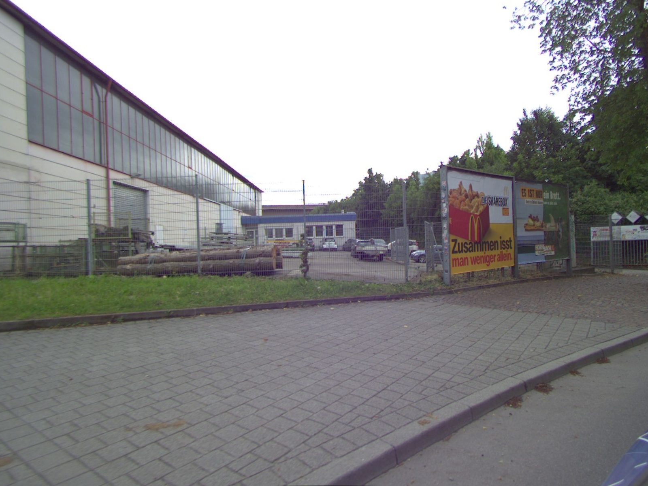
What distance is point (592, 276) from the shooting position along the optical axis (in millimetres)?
14202

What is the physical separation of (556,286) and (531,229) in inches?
103

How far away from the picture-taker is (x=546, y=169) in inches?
1195

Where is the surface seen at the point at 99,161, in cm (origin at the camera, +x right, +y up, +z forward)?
(-1069, 375, 1928)

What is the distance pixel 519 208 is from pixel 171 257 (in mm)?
10341

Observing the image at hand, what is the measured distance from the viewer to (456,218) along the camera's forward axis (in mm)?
10188

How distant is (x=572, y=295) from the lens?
9147mm

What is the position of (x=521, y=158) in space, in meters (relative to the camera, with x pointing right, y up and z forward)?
(16.31, 6.67, 32.93)

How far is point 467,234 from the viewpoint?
34.5 feet

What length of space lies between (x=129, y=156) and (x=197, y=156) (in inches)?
462

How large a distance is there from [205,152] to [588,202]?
30.0 meters

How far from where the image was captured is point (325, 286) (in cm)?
863

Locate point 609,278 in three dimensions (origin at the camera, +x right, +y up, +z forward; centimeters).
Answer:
(950, -112, 1327)

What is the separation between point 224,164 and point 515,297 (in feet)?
121

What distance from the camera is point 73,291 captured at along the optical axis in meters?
7.43

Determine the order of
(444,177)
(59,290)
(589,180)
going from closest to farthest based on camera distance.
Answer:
1. (59,290)
2. (444,177)
3. (589,180)

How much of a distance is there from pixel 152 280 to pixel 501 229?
9.45 meters

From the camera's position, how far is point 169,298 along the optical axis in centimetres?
732

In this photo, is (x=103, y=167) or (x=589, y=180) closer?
(x=103, y=167)

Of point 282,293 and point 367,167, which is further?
point 367,167

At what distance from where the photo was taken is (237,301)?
7.41m

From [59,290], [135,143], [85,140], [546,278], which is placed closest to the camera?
[59,290]

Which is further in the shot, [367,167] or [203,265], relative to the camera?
[367,167]
